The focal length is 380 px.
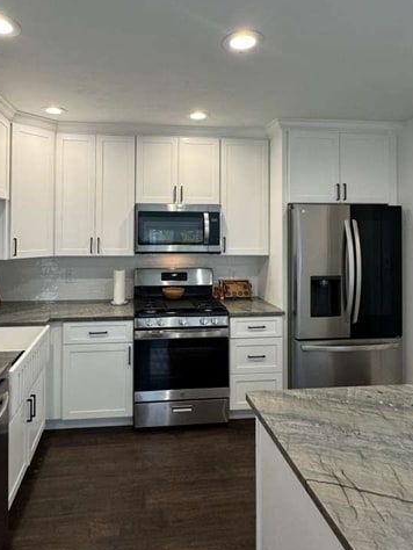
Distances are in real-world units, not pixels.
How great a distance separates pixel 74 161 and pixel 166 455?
2.35 metres

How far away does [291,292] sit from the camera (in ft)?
10.2

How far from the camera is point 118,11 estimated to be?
1.34 m

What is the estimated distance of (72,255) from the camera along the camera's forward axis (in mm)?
3178

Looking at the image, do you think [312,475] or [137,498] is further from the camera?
[137,498]

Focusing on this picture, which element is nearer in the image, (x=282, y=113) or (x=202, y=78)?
(x=202, y=78)

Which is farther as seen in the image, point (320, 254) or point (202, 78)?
point (320, 254)

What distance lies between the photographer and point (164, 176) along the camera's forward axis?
3.22m

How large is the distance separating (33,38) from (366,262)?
2.75 metres

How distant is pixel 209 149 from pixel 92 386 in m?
2.18

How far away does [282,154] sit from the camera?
10.2 ft

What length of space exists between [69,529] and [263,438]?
131 cm

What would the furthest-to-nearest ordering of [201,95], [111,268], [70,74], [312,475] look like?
[111,268], [201,95], [70,74], [312,475]

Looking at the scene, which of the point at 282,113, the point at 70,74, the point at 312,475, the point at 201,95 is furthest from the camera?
the point at 282,113

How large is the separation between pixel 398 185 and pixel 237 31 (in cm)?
232

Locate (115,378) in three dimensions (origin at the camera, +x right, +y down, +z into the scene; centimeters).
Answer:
(-72, 78, 304)

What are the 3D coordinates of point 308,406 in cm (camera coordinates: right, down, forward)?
(36, 46, 152)

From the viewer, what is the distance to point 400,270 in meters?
3.27

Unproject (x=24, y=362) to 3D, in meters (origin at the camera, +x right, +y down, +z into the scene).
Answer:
(-1.04, 0.49, 2.19)

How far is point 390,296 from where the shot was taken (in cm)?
324

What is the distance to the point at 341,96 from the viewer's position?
2497 mm

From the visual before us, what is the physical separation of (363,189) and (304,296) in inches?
42.2

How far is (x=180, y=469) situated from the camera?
270 cm
